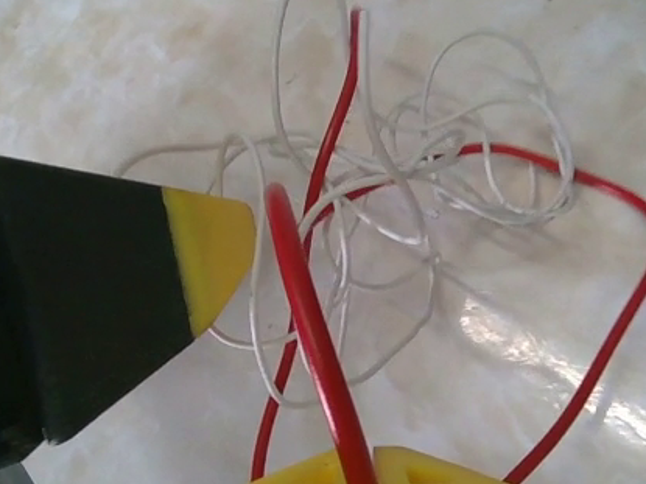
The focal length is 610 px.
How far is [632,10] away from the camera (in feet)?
0.61

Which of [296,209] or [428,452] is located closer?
[428,452]

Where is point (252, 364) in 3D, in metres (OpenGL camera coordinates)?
(-0.024, -0.043, -0.217)

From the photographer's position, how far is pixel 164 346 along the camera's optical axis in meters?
0.14

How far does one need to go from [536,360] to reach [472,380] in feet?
0.06

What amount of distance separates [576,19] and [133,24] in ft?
0.73

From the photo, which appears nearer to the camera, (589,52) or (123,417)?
(589,52)

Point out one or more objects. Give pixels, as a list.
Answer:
- red cable (315,319)

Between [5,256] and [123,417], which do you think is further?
[123,417]

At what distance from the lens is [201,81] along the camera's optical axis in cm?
27.9

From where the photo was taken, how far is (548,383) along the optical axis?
0.17 m

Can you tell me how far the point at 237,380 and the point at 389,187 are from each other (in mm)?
87

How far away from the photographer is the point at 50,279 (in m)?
0.12

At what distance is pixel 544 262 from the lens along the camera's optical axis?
0.577 ft

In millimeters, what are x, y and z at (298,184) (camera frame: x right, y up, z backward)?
(-9, 22, -232)

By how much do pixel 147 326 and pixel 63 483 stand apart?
15.0 cm

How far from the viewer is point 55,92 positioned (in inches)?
13.25

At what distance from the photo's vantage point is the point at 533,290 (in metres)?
0.17
